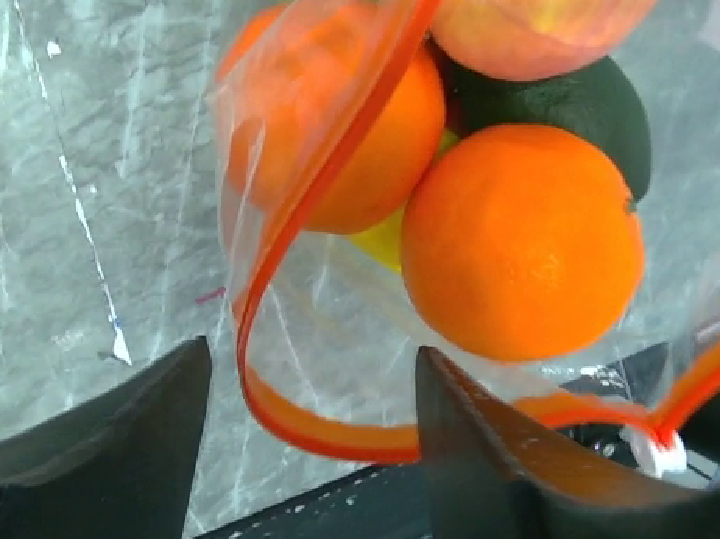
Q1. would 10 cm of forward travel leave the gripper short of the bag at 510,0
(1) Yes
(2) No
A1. 2

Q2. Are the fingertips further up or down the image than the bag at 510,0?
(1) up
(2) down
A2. 2

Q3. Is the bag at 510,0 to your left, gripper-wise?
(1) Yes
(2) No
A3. 2

